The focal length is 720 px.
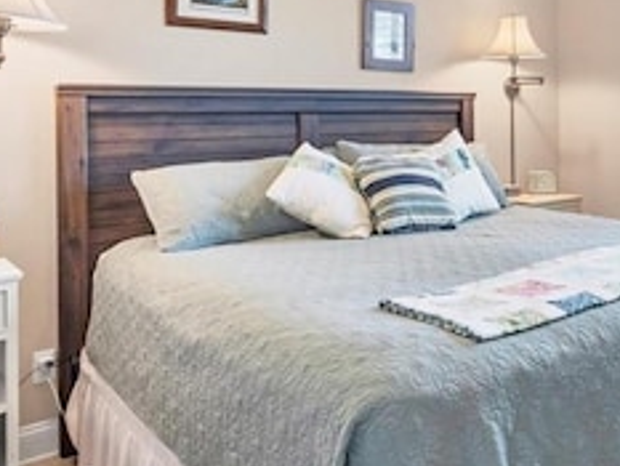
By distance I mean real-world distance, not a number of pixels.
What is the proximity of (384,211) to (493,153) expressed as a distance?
1562mm

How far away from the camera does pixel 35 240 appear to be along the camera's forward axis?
2.96m

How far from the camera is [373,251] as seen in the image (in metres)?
2.41

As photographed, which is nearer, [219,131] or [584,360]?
[584,360]

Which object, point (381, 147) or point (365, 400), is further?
point (381, 147)

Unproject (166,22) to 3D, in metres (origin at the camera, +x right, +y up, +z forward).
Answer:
(-0.55, 0.85, 3.05)

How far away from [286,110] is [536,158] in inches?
66.6

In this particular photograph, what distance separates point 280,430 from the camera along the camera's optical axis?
1.52 m

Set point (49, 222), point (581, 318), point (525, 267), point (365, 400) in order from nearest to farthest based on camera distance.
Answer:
1. point (365, 400)
2. point (581, 318)
3. point (525, 267)
4. point (49, 222)

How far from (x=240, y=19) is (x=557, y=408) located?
2284 millimetres

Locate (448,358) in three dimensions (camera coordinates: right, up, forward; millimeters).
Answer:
(274, -240, 1439)

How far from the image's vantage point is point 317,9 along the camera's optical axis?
3361 millimetres

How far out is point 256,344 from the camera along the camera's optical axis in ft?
5.57

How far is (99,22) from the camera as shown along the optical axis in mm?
2944

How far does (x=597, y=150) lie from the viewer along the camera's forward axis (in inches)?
155

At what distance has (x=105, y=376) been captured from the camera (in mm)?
2619

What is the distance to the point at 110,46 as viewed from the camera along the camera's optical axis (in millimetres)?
2976

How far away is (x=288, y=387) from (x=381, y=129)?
7.27 ft

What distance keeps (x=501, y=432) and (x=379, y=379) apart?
258mm

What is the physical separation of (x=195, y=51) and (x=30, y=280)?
3.33ft

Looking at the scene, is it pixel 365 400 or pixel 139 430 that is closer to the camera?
pixel 365 400

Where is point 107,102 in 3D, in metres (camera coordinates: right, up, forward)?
(-0.71, 0.51, 2.97)

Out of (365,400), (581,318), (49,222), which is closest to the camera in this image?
(365,400)
